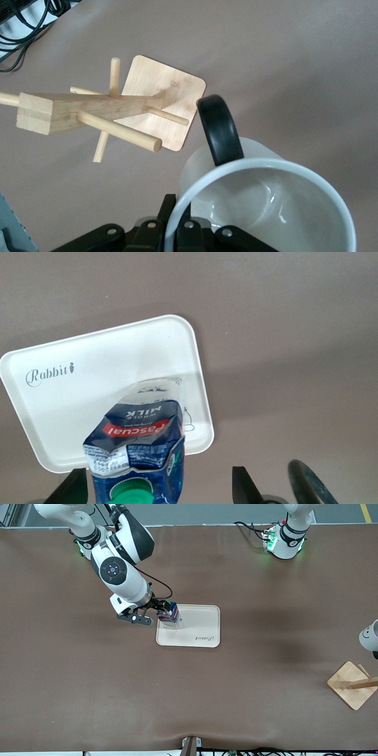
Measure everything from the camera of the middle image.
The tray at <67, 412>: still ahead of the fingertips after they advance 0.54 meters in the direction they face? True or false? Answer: false
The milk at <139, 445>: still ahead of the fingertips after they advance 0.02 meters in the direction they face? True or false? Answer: false
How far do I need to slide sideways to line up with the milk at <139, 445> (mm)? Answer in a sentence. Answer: I need to move sideways to line up with the milk at <139, 445>, and the move is 14 millimeters left.
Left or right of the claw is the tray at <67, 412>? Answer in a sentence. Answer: With respect to the fingers, the tray at <67, 412> is located on the left.
